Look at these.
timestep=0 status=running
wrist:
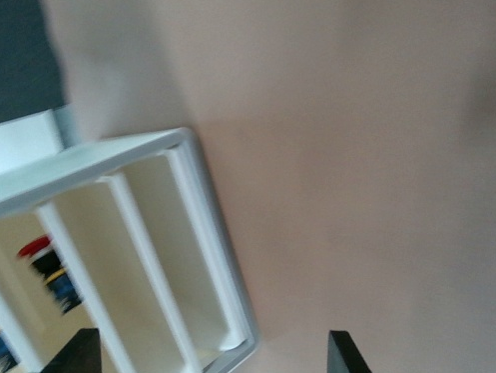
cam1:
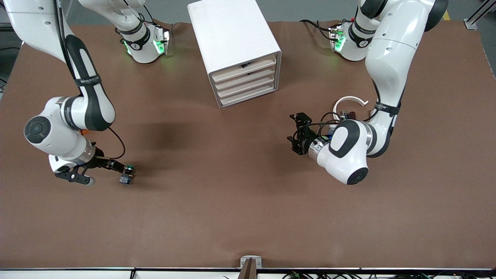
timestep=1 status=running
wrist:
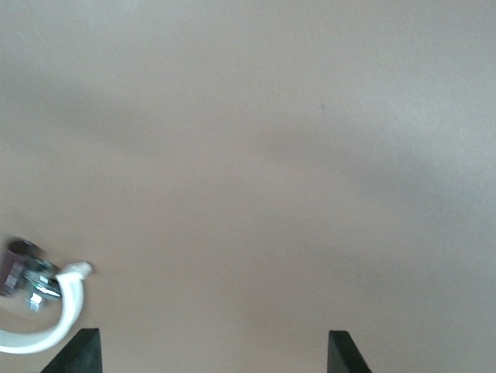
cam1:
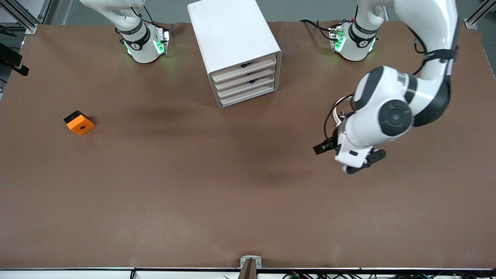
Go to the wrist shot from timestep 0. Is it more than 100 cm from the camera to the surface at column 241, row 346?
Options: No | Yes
No
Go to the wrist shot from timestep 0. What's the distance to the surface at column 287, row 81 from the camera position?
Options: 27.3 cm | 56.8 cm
27.3 cm
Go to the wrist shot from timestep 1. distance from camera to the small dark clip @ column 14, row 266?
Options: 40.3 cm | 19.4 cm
40.3 cm
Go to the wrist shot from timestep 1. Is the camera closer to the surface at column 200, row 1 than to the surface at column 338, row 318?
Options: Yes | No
Yes
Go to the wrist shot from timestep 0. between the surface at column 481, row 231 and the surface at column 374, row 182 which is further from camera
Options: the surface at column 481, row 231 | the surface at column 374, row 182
the surface at column 374, row 182
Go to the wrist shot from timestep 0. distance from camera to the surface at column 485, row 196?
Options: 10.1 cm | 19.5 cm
19.5 cm
